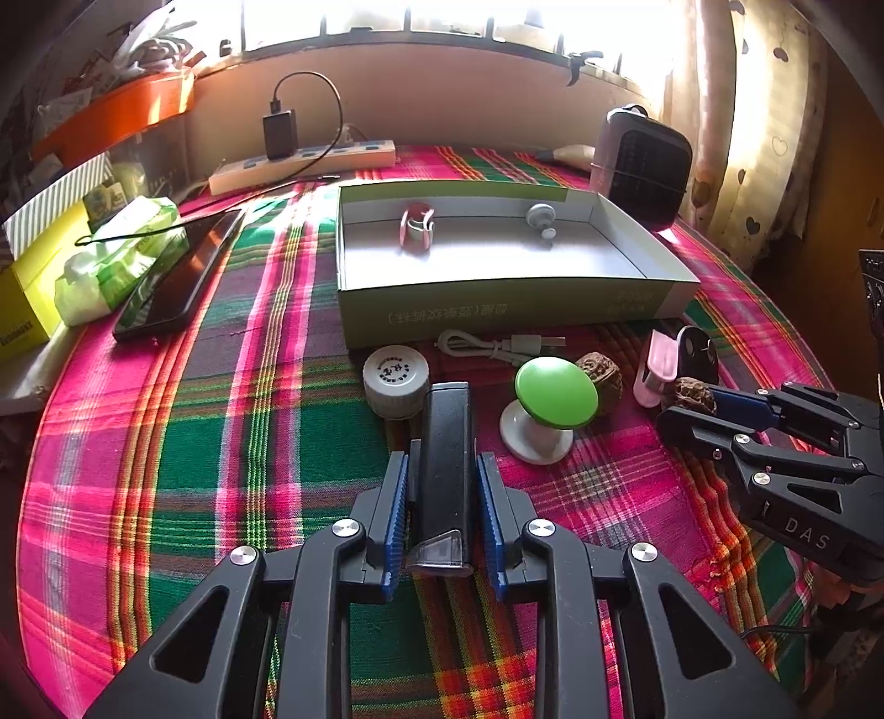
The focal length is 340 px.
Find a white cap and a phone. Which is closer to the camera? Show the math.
White cap: at (397, 370), depth ≈ 13.7 cm
Phone: at (167, 295), depth ≈ 18.3 cm
Depths: 13.7 < 18.3
Closer: white cap
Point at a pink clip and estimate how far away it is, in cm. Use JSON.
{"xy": [658, 368], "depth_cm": 14.5}
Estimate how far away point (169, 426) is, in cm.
12.8
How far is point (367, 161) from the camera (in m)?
0.362
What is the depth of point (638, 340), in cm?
19.2
